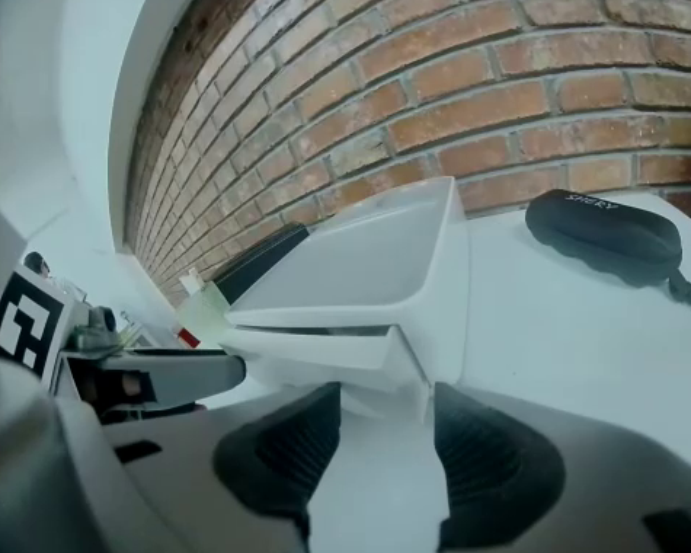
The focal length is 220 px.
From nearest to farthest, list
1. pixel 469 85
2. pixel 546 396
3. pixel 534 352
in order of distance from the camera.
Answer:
pixel 546 396, pixel 534 352, pixel 469 85

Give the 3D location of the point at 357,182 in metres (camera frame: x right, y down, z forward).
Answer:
(0.017, -0.164, 0.369)

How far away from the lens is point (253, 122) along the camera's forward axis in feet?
1.284

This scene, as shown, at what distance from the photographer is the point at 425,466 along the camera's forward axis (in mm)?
92

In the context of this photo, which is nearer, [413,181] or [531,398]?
[531,398]

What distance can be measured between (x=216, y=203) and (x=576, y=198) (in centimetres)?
77.0

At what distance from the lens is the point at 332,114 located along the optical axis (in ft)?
1.035

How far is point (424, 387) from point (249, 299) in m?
0.141

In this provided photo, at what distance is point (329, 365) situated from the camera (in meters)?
0.103

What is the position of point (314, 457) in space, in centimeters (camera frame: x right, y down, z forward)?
(-1.6, 7.4, 7.6)

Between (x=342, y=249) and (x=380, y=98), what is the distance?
255 mm

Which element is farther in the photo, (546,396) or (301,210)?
(301,210)

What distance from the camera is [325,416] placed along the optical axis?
0.287 feet

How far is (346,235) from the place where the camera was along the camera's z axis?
0.222m

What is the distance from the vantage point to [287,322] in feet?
0.473

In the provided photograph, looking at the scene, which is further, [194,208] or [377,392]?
[194,208]

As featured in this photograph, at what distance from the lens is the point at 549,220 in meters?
0.146

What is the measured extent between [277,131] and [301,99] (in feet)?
0.273

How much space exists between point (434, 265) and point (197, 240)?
959 millimetres

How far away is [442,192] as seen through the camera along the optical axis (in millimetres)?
204

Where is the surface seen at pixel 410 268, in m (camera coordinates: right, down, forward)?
(0.035, -0.004, 0.113)

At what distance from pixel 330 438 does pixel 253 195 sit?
0.546 meters

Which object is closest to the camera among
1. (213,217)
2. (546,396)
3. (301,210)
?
(546,396)
